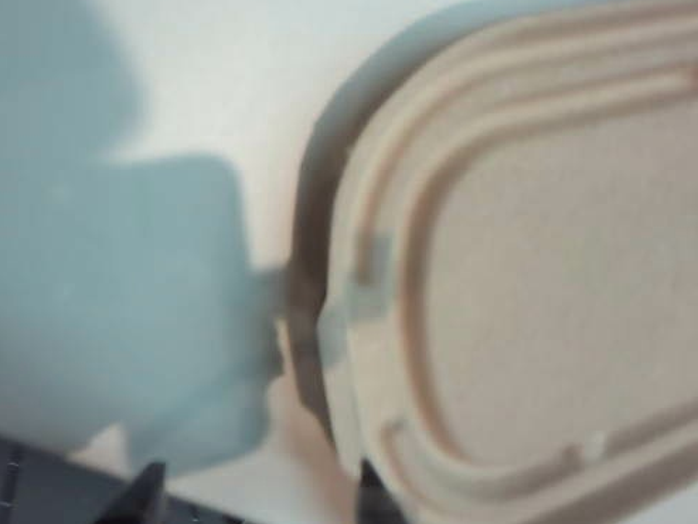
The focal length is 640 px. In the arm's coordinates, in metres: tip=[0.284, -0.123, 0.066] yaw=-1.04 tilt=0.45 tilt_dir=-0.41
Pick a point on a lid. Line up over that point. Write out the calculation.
Lid: pixel (569, 282)
Going straight down, the gripper lands at: (205, 359)
Error right in the picture: about 0.085 m
Error up in the picture: about 0.011 m
Picture right, in the arm's axes = (cos(yaw), sin(yaw)) = (cos(-1.04), sin(-1.04)) = (0.506, -0.862)
Picture up, in the arm's axes = (-sin(yaw), cos(yaw)) = (0.862, 0.506)
Move = error right * picture right + error up * picture up = 0.085 * (0.506, -0.862) + 0.011 * (0.862, 0.506) = (0.052, -0.068) m
Goal = tip + move = (0.284, -0.123) + (0.052, -0.068) = (0.336, -0.191) m
Distance to move = sqrt(0.052^2 + (-0.068)^2) = 0.086 m
Lined up before moving (within 0.02 m)? 0.086 >= 0.02, so no
